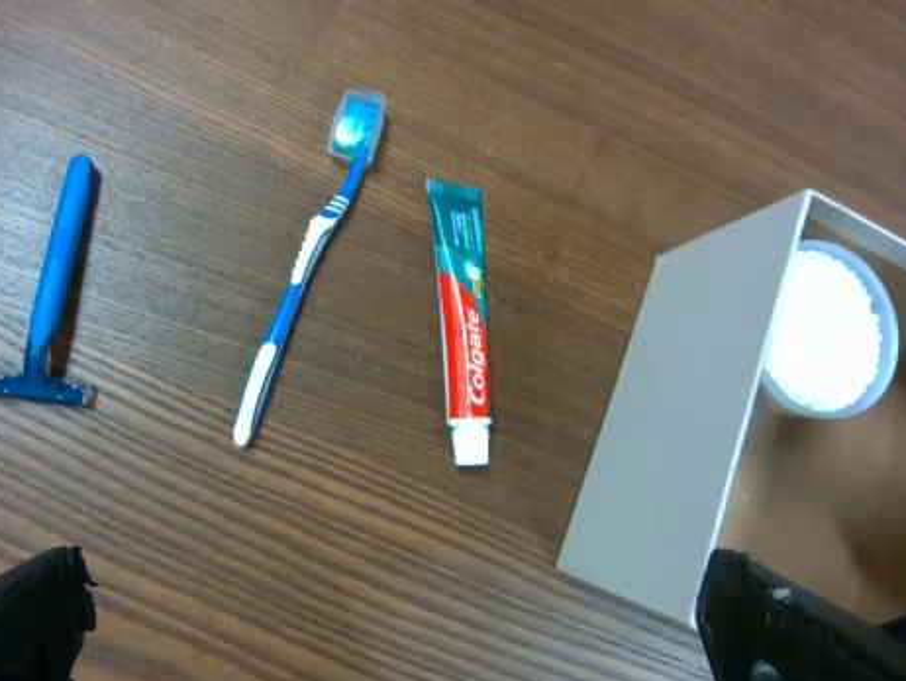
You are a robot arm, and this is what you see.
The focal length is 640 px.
1. Sideways move to line up with the blue-and-white toothbrush, please. Use a full sentence.
The off-center distance of the blue-and-white toothbrush from the gripper centerline is 18 mm left.
2. Are my finger tips less than 500 mm off from the teal-and-red toothpaste tube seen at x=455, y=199?
Yep
3. Which side would I find the box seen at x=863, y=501 on relative to my fingers, left or right? Use a full sentence.
To bring the tool in line with the box, nudge it right.
4. Which way is the blue razor seen at x=32, y=385, left or right of the gripper jaws? Use a full sentence.
With respect to the fingers, the blue razor seen at x=32, y=385 is located on the left.
5. I need the approach-axis distance from the fingertips to the blue-and-white toothbrush. Use a full sentence.
The remaining forward travel before the fingers are even with the blue-and-white toothbrush is 268 mm.
6. Would the gripper still be short of the box after advancing 300 mm in the direction it points?
Nope
